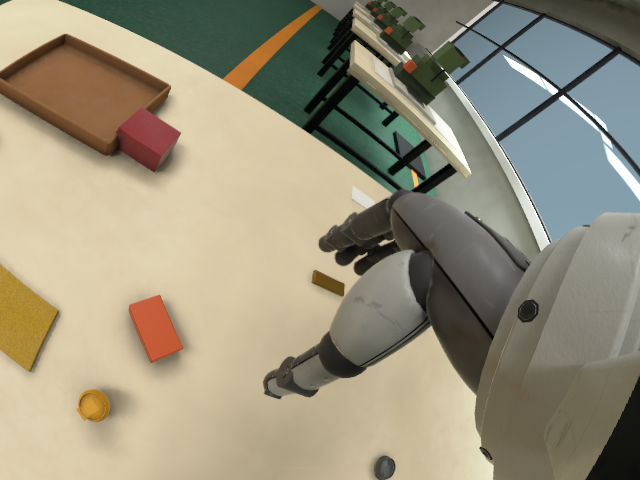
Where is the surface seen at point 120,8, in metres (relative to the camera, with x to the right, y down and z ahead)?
(-1.805, -2.094, 1.565)

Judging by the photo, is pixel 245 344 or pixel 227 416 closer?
pixel 227 416

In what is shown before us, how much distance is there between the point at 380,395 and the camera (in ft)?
1.64

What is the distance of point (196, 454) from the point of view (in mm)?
273

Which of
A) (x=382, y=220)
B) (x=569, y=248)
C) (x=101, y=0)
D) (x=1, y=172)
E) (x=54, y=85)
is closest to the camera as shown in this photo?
(x=569, y=248)

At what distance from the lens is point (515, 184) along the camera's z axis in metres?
2.48

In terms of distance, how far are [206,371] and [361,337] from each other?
0.34 m

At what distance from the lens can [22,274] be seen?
227 mm

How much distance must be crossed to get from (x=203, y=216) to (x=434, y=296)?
44.7 cm

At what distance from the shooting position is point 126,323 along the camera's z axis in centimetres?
30.3

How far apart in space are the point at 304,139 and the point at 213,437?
0.70m

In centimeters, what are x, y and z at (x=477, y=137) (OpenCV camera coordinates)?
(208.8, -135.9, 328.3)

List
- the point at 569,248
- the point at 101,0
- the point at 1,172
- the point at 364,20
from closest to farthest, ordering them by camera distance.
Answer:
the point at 569,248
the point at 1,172
the point at 101,0
the point at 364,20

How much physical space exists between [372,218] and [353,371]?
69 mm

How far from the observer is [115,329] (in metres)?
0.29

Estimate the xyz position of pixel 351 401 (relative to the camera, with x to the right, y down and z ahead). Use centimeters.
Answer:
(5.6, 28.6, 45.6)

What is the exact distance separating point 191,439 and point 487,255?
390 mm

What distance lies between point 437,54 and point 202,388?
2.21 meters

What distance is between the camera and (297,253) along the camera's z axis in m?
0.54

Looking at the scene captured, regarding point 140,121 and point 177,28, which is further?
point 177,28

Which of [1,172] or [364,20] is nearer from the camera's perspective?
[1,172]

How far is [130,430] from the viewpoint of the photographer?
241 mm

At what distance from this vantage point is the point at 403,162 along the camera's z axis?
2.75 meters
